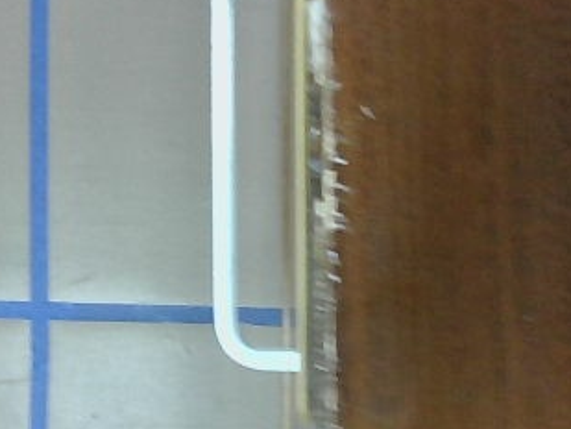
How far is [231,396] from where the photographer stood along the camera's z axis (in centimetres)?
47.3

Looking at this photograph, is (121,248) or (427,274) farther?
(121,248)

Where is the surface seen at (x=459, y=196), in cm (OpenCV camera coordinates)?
(5.3, -0.5, 26.9)

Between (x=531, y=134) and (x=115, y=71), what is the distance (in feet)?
0.89

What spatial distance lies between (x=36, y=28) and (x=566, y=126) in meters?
0.31

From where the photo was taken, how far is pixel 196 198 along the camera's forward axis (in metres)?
0.47

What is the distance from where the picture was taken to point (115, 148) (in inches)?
18.63

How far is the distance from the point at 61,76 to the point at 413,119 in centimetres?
26.5

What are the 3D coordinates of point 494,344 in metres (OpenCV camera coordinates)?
(0.065, 0.041, 0.269)

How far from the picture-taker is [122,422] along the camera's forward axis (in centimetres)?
46.9

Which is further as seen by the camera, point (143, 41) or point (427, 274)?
point (143, 41)

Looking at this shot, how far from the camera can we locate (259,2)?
0.48 meters

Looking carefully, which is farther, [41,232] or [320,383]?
[41,232]

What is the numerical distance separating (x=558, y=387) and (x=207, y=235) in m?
0.25

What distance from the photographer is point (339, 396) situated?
26.4cm

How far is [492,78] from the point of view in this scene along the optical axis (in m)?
0.27

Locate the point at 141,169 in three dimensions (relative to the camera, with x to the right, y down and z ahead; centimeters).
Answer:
(-8.0, -2.5, 47.4)

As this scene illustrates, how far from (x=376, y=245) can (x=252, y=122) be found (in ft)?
0.74

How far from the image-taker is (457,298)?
0.879 ft

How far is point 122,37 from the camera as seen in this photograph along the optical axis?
1.560ft

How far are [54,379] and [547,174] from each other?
30.6 cm
